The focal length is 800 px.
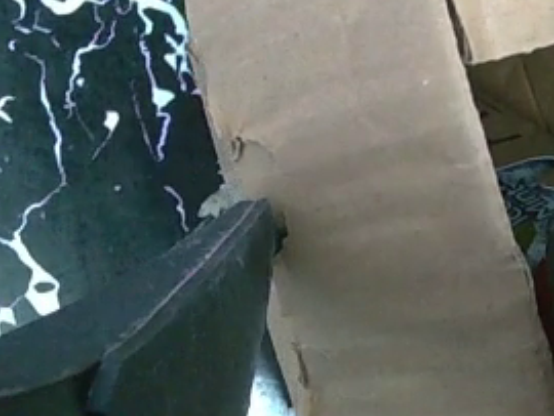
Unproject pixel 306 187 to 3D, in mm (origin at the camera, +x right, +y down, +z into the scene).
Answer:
(6, -4, 147)

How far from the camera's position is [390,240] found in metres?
0.139

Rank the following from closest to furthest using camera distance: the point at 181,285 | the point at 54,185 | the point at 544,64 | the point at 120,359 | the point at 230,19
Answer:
the point at 120,359 → the point at 181,285 → the point at 230,19 → the point at 544,64 → the point at 54,185

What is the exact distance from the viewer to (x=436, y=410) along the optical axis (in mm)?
143

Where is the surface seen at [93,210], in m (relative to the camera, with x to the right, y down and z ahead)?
(-0.068, 0.000, 0.319)

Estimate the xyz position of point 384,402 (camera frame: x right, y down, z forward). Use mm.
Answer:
(20, 35, 148)

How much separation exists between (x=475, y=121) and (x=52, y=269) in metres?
0.222

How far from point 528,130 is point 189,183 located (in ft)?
0.447

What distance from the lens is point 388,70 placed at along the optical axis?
0.132 m

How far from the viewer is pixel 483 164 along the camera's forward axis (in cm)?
12.8

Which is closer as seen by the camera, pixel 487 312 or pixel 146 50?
pixel 487 312

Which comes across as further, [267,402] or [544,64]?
[267,402]

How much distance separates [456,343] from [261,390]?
0.682ft

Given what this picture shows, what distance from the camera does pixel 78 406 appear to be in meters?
0.072

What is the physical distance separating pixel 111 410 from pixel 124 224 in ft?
0.812

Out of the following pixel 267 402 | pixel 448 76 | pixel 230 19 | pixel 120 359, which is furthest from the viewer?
pixel 267 402

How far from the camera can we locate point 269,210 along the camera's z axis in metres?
0.151

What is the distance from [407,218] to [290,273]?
2.8cm

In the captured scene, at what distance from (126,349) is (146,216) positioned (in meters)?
0.241

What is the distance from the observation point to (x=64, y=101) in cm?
31.7

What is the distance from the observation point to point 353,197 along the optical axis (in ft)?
0.464

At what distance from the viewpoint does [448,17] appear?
127 mm

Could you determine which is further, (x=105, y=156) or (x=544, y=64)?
(x=105, y=156)
